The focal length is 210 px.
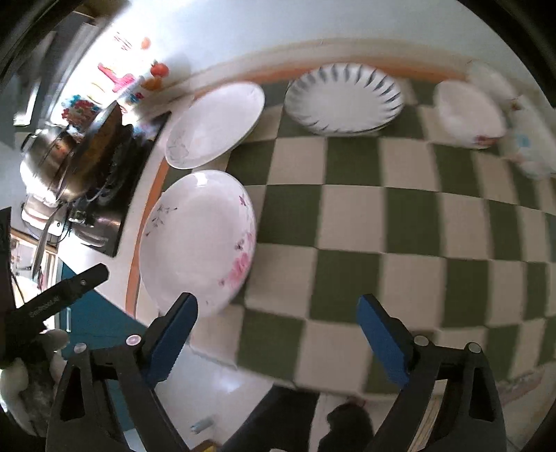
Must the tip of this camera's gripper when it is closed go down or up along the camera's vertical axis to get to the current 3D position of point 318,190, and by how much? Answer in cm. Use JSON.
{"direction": "up", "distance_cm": 8.8}

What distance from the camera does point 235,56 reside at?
1.125 feet

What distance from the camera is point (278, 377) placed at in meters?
0.193

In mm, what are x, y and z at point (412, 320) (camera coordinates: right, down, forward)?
(132, 82, 169)

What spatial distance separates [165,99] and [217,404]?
55.17 inches

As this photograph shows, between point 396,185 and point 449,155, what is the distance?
0.100 metres

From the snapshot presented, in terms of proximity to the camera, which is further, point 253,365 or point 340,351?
point 253,365

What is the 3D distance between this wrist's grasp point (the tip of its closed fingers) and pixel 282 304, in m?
0.094

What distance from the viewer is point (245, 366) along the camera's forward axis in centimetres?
20.8

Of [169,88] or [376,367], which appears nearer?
[376,367]

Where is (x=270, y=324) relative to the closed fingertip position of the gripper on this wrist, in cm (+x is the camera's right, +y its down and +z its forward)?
(-0.8, 5.7, 8.5)

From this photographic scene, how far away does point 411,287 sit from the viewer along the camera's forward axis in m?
0.179

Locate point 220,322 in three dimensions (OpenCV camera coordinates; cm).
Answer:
(-6.6, 10.1, 23.3)

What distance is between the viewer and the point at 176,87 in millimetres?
421

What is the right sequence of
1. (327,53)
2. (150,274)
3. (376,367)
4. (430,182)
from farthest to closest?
(327,53)
(150,274)
(430,182)
(376,367)

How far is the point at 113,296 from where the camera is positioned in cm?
31.6

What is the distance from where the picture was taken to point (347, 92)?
27.3 cm

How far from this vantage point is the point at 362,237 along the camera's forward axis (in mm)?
210

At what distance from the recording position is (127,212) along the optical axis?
36.5cm

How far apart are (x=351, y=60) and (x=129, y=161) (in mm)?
555

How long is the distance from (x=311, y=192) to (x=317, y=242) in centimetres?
6.0

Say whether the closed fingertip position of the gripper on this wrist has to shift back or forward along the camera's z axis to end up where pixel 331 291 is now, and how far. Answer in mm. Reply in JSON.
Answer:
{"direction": "forward", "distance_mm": 76}

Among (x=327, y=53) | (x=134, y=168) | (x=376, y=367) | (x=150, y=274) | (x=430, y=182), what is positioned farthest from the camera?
(x=134, y=168)

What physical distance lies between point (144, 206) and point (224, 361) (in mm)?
303

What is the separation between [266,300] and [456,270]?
0.209 metres

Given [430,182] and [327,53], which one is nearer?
[430,182]

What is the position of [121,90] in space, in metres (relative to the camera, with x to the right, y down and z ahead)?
(-0.473, -0.439, 0.410)
